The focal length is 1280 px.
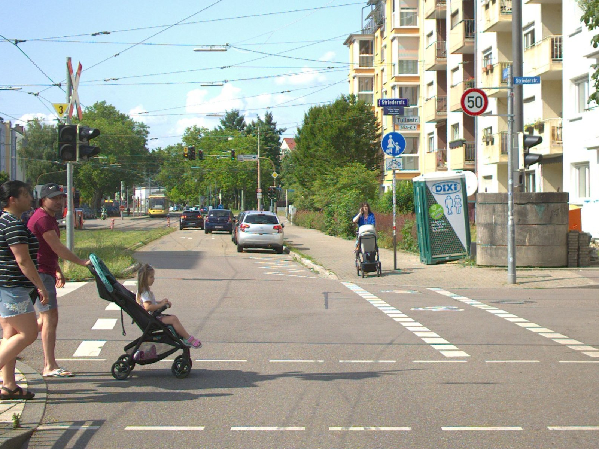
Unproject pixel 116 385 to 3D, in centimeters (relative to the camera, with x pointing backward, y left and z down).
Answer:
(-1068, 152, 133)

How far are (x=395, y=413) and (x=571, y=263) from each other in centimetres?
2128

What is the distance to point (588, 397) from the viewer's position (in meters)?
10.2

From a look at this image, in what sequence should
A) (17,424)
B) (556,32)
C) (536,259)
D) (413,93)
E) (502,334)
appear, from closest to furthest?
(17,424)
(502,334)
(536,259)
(556,32)
(413,93)

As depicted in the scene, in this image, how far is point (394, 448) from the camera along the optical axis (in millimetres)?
7969

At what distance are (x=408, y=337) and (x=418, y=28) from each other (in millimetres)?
61715

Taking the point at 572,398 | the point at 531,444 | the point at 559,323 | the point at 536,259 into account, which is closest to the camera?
the point at 531,444

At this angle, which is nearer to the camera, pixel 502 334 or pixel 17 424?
pixel 17 424

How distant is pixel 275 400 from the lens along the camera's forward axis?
9844mm

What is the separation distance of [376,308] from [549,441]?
37.7 ft

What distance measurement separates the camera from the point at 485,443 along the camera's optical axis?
7.98 meters

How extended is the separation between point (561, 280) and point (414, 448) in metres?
19.5

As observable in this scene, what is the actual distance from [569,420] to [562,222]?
21.1m

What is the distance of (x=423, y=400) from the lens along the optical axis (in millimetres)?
9851

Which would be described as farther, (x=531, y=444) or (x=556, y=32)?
(x=556, y=32)

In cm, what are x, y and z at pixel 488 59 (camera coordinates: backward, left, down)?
(-5806, -859, -744)

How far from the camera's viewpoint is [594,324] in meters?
16.7

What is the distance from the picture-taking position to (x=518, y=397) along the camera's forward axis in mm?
10073

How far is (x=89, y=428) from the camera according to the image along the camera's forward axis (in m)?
8.63

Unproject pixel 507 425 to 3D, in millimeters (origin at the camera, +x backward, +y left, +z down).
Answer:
(-8707, -1414, 1359)

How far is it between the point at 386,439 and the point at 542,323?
9160mm

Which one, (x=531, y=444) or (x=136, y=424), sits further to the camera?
(x=136, y=424)

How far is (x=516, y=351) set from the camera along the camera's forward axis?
43.8ft
